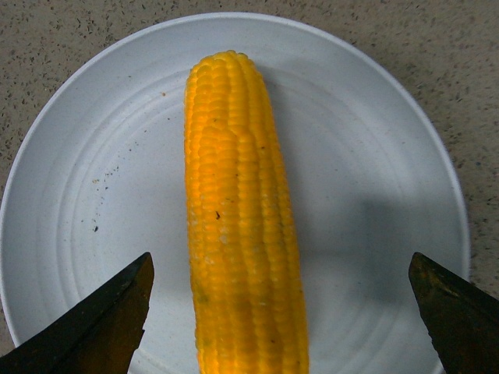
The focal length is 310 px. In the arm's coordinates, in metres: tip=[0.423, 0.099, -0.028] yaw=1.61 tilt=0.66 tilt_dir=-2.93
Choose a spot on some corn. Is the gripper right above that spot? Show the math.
Corn: pixel (238, 219)
Going straight down, the gripper lands at: (276, 255)
Offset right in the image ≈ -0.014 m
Offset up in the image ≈ 0.014 m
Image right, in the arm's axes = (cos(yaw), sin(yaw)) = (cos(1.61), sin(1.61)) = (-0.039, 0.999)
Image up, in the arm's axes = (-sin(yaw), cos(yaw)) = (-0.999, -0.039)
Move = offset right · image right + offset up · image up = -0.014 · (-0.039, 0.999) + 0.014 · (-0.999, -0.039) = (-0.013, -0.015) m
New position = tip + move = (0.423, 0.099) + (-0.013, -0.015) = (0.410, 0.084) m
Length of the move = √((-0.013)² + (-0.015)²) = 0.01985 m
Lined up (within 0.02 m)? 0.01985 < 0.02, so yes
